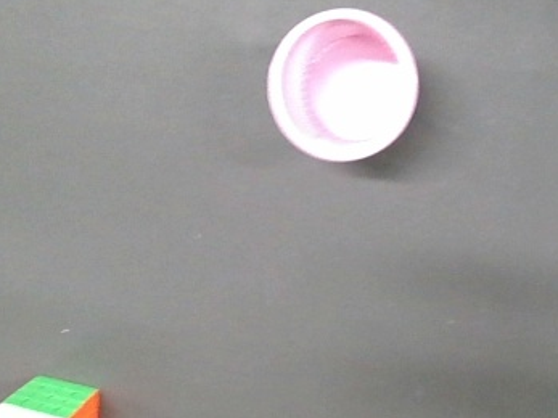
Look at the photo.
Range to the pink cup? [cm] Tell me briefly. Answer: The distance between the lens and the pink cup is 46.4 cm.
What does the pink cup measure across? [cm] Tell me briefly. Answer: A grasp on the pink cup requires a jaw opening of about 9.2 cm.
